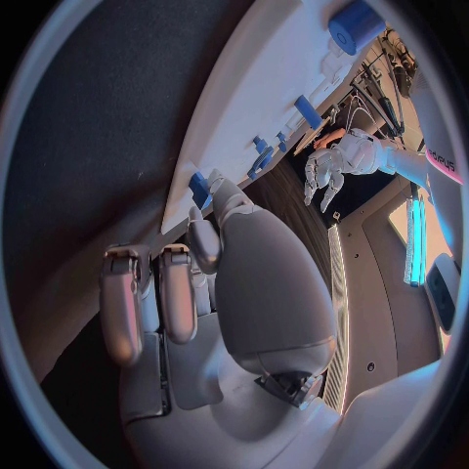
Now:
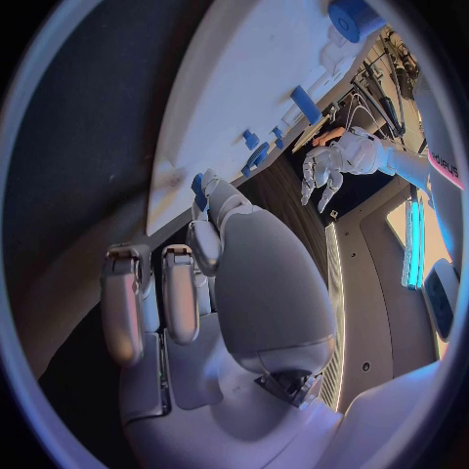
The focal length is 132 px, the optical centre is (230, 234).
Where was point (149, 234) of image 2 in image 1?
[163, 232]
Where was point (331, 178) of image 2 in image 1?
[333, 179]
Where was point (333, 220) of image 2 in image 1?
[336, 221]
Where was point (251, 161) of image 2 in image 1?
[257, 164]
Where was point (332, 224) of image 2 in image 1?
[335, 225]
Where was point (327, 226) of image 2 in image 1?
[330, 227]
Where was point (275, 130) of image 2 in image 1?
[279, 135]
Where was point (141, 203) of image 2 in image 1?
[161, 201]
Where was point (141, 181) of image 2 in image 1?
[163, 180]
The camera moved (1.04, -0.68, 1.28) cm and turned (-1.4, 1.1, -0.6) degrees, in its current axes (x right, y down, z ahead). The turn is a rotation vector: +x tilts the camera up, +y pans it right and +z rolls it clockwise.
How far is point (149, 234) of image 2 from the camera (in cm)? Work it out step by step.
Same point in image 1: (163, 232)
Lens distortion: too large to triangulate
Estimated depth ≈ 16.5 cm
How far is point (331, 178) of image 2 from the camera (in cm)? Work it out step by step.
Same point in image 1: (333, 179)
Lens distortion: too large to triangulate
Estimated depth ≈ 28.4 cm
